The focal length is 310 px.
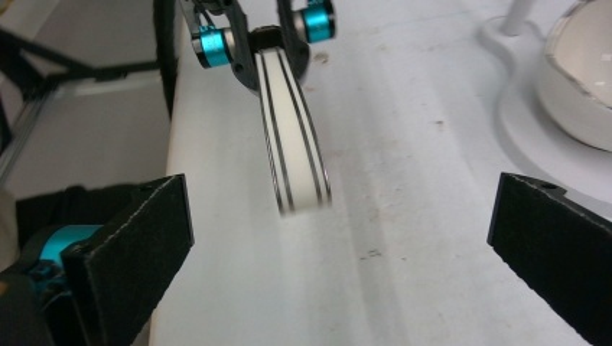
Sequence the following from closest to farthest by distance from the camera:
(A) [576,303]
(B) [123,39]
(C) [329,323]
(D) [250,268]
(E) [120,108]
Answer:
1. (A) [576,303]
2. (C) [329,323]
3. (D) [250,268]
4. (E) [120,108]
5. (B) [123,39]

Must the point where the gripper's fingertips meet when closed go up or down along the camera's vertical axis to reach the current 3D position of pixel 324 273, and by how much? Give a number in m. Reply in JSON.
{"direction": "down", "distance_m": 0.066}

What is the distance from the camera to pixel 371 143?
0.29 m

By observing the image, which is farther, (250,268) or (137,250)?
(250,268)

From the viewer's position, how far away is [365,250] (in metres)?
0.23

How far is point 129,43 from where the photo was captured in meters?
1.46

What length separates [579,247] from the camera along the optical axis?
60 mm

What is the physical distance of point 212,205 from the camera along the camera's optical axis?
0.871ft

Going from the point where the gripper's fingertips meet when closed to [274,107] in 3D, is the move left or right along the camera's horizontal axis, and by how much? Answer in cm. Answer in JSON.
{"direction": "left", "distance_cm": 2.1}

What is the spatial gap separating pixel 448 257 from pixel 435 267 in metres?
0.01

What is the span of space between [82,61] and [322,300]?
1.68 m

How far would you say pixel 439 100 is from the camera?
313mm

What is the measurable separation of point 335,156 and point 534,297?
17.6cm

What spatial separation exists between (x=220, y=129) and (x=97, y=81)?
53.44 inches

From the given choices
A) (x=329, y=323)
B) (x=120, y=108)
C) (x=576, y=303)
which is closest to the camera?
(x=576, y=303)

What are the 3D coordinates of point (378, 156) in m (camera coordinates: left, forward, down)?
(-0.065, 0.280, -0.014)

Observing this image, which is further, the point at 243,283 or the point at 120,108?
the point at 120,108

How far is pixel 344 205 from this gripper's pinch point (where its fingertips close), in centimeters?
14.6

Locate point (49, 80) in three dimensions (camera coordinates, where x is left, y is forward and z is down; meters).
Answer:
(1.123, 1.366, -0.407)

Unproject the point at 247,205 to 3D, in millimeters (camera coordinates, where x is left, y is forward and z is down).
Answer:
(49, 263, 28)

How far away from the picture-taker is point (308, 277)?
0.23 metres

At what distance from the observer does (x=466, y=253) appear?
22.5cm

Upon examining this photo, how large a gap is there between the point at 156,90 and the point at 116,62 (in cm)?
28.6

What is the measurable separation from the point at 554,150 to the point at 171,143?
34.2 cm

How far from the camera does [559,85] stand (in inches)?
8.90

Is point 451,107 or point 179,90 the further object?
point 179,90

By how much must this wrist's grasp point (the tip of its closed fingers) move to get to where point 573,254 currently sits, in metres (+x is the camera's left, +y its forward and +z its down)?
(-0.043, -0.052, 0.009)
